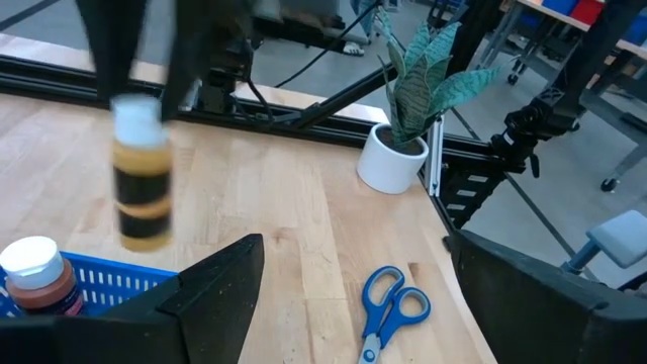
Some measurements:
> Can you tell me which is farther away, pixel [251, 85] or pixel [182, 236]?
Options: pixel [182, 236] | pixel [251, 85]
pixel [251, 85]
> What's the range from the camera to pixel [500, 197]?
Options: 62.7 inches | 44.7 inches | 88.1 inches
88.1 inches
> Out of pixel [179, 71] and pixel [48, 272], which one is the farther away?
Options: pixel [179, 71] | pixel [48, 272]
pixel [48, 272]
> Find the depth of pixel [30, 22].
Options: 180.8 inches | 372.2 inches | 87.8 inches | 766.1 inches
87.8 inches
